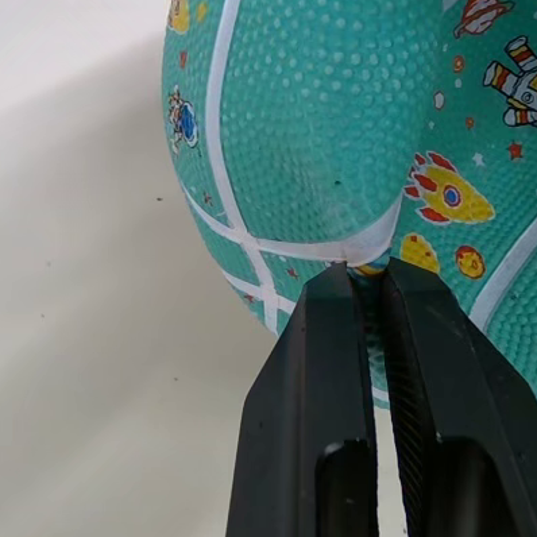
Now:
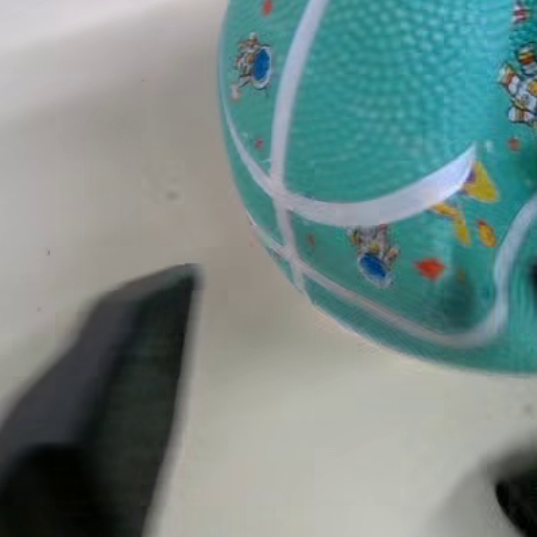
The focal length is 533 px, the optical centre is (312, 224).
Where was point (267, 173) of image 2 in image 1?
moved
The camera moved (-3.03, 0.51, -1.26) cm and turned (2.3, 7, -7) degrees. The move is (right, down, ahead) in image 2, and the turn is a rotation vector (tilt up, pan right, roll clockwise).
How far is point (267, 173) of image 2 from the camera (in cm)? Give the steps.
In image 1: it moved, so can't triangulate
Depth ~ 11.9 cm
